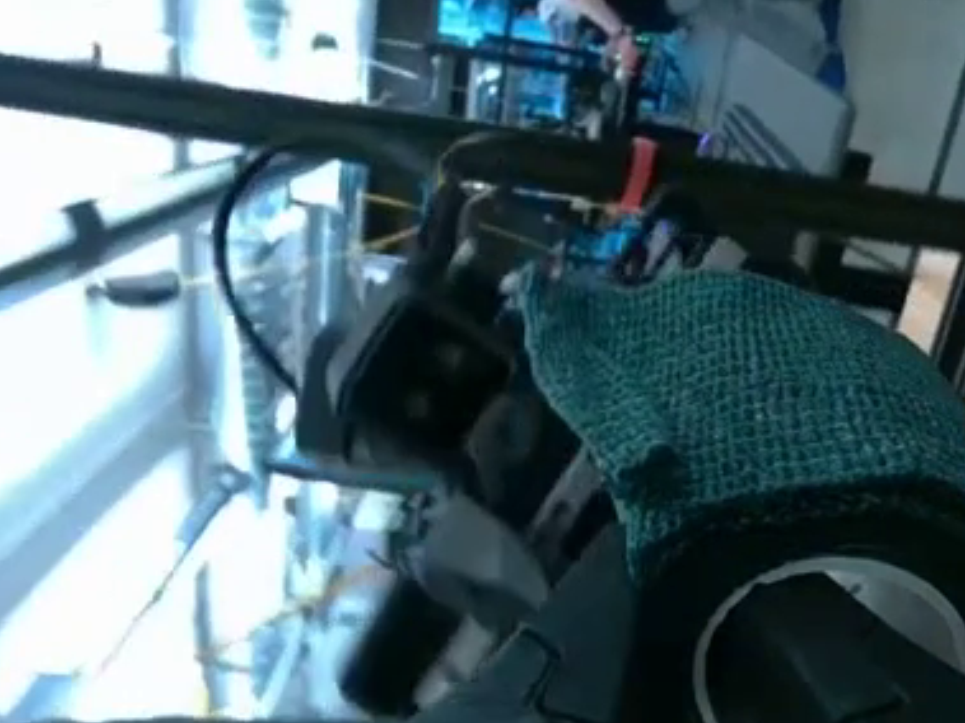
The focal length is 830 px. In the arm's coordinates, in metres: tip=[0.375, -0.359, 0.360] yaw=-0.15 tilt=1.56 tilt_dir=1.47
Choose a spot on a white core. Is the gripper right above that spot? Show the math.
White core: at (922, 617)
Where the gripper would land: right of the picture
Gap right in the picture ≈ 0.009 m, after correcting for the viewing angle (in raw pixels, the point is left of the landing spot)
Gap up in the picture ≈ -0.018 m
Picture right, in the arm's axes = (cos(yaw), sin(yaw)) = (cos(-0.15), sin(-0.15)) = (0.989, -0.149)
Picture up, in the arm's axes = (-sin(yaw), cos(yaw)) = (0.149, 0.989)
Move = gap right × picture right + gap up × picture up = 0.009 × (0.989, -0.149) + (-0.018) × (0.149, 0.989) = (0.006, -0.019) m
New position = tip + move = (0.375, -0.359) + (0.006, -0.019) = (0.381, -0.378) m
Distance to move = √(0.006² + (-0.019)²) = 0.01992 m
Lined up (within 0.02 m)? 0.01992 < 0.02, so yes
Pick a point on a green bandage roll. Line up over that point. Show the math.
Green bandage roll: at (808, 446)
Where the gripper would land: right of the picture
Gap right in the picture ≈ 0.026 m, after correcting for the viewing angle (in raw pixels, the point is left of the landing spot)
Gap up in the picture ≈ -0.015 m
Picture right, in the arm's axes = (cos(yaw), sin(yaw)) = (cos(-0.15), sin(-0.15)) = (0.989, -0.149)
Picture up, in the arm's axes = (-sin(yaw), cos(yaw)) = (0.149, 0.989)
Move = gap right × picture right + gap up × picture up = 0.026 × (0.989, -0.149) + (-0.015) × (0.149, 0.989) = (0.023, -0.019) m
New position = tip + move = (0.375, -0.359) + (0.023, -0.019) = (0.398, -0.378) m
Distance to move = √(0.023² + (-0.019)²) = 0.030 m
Lined up before moving (within 0.02 m)? 0.030 ≥ 0.02, so no
